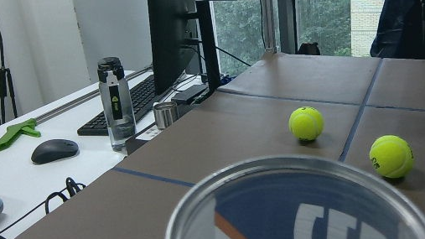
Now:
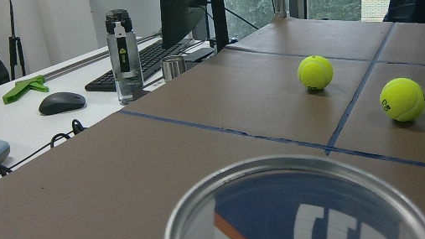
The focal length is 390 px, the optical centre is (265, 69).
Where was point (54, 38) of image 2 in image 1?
[44, 70]
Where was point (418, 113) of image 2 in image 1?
[407, 171]
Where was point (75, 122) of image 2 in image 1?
[68, 179]
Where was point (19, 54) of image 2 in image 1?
[9, 85]
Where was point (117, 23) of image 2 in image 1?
[109, 73]
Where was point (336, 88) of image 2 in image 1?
[327, 138]
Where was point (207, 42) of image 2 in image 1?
[199, 77]
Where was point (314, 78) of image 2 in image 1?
[305, 131]
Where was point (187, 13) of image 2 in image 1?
[178, 54]
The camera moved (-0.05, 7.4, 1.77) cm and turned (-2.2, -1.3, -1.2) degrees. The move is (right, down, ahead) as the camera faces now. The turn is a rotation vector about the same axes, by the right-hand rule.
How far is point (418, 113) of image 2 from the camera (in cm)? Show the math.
Match in image 1: (407, 171)
Lens distortion: small
Corrected for the turn = (407, 171) rotated by (2.2, 1.3, 1.2) degrees = (414, 159)
Parallax in y = 159 - 113 = 46 px
Pixels from centre = 159 - 69 = 90 px
Depth = (focal length * move down - pixels from centre * move ahead) / parallax = (390 * 7.4 - 90 * 1.77) / 46 = (2886 - 159.3) / 46 = 2726.7 / 46 = 59.3 cm
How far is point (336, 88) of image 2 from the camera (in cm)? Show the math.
Match in image 1: (327, 138)
Lens distortion: small
Corrected for the turn = (327, 138) rotated by (2.2, 1.3, 1.2) degrees = (334, 124)
Parallax in y = 124 - 88 = 36 px
Pixels from centre = 124 - 69 = 55 px
Depth = (focal length * move down - pixels from centre * move ahead) / parallax = (390 * 7.4 - 55 * 1.77) / 36 = (2886 - 97.35) / 36 = 2788.65 / 36 = 77.5 cm
